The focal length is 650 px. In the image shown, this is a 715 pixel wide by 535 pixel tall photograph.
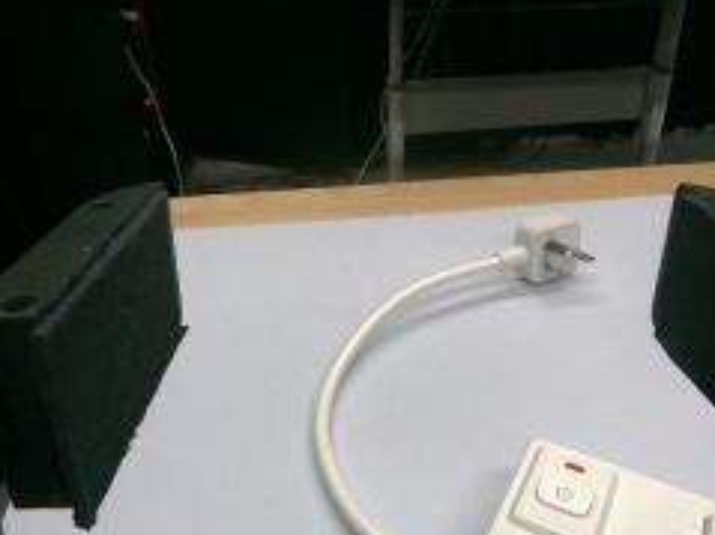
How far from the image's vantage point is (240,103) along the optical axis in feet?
6.711

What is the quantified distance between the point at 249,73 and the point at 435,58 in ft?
1.947

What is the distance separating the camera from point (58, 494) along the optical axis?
0.251 feet

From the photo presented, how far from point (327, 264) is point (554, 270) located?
139 millimetres

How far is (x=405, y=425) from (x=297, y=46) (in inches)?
70.66

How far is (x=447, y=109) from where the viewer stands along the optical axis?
1.833 m

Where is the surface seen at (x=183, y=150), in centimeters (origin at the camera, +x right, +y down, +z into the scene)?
(-57.8, -39.0, 217.2)

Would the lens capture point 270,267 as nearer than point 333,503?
No

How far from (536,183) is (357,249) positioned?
19.8 centimetres

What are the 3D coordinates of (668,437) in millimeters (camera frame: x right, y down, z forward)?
(134, 73, 277)

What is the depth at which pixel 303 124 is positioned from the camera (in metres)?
2.027

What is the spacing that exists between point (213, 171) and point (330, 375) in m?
1.963

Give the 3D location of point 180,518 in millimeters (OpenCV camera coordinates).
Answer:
(-66, 95, 248)

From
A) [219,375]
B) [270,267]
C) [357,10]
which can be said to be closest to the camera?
[219,375]

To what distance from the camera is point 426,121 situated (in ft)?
6.073

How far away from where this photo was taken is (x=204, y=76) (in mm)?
2042

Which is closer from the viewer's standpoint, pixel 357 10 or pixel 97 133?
pixel 97 133

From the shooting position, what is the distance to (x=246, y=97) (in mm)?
2029

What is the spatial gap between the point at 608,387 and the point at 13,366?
0.942 ft

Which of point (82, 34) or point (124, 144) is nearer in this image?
point (82, 34)

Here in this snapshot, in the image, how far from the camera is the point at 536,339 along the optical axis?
34.0 cm

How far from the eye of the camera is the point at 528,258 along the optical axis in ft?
1.225

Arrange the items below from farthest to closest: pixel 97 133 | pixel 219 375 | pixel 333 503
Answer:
pixel 97 133 > pixel 219 375 > pixel 333 503
